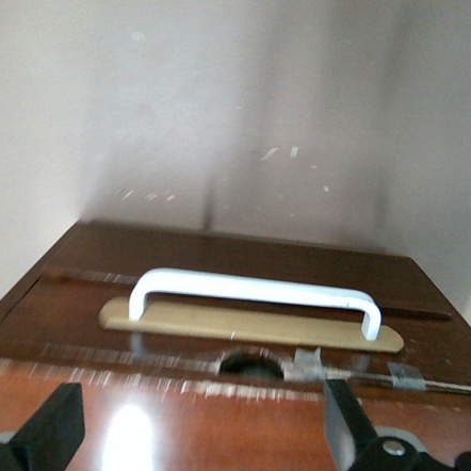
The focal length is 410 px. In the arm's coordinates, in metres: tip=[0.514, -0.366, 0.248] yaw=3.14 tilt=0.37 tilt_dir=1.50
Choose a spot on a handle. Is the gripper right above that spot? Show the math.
Handle: pixel (157, 280)
Where the gripper would land: (220, 189)
Offset right in the image ≈ -0.035 m
Offset up in the image ≈ -0.006 m
Image right, in the arm's axes = (cos(yaw), sin(yaw)) = (cos(3.14), sin(3.14)) = (-1.000, 0.002)
Image up, in the arm's axes = (-sin(yaw), cos(yaw)) = (-0.002, -1.000)
Move = offset right × image right + offset up × image up = -0.035 × (-1.000, 0.002) + (-0.006) × (-0.002, -1.000) = (0.035, 0.006) m
Target = tip + move = (0.514, -0.366) + (0.035, 0.006) = (0.549, -0.360) m
Length of the move = √(0.035² + 0.006²) = 0.036 m
Lined up (within 0.02 m)? 0.036 ≥ 0.02, so no
